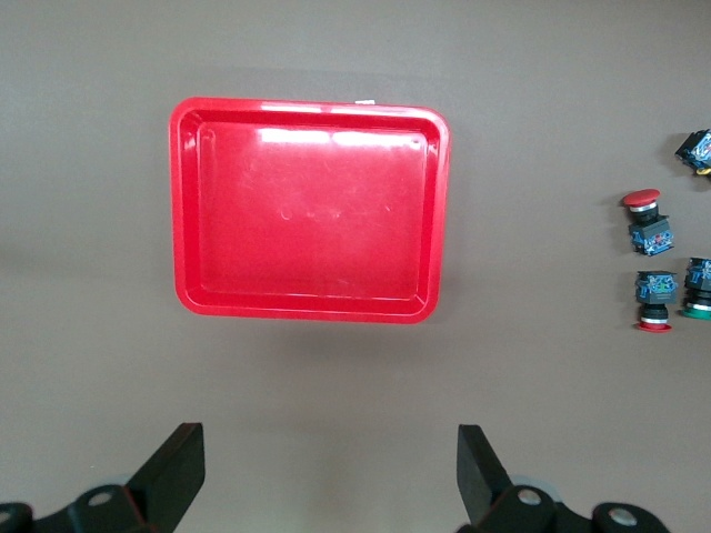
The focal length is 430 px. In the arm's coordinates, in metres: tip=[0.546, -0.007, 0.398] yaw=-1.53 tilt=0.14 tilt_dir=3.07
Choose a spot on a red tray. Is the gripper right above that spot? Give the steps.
Red tray: at (309, 204)
Where the gripper would land: (355, 249)
Error right in the picture ≈ -0.057 m
Error up in the picture ≈ 0.058 m
Picture right, in the arm's axes = (cos(yaw), sin(yaw)) = (cos(-1.53), sin(-1.53)) = (0.041, -0.999)
Picture up, in the arm's axes = (-sin(yaw), cos(yaw)) = (0.999, 0.041)
Move = error right × picture right + error up × picture up = -0.057 × (0.041, -0.999) + 0.058 × (0.999, 0.041) = (0.056, 0.059) m
New position = tip + move = (0.546, -0.007) + (0.056, 0.059) = (0.602, 0.052) m
Length of the move = √(0.056² + 0.059²) = 0.081 m
Lined up (within 0.02 m)? 0.081 ≥ 0.02, so no
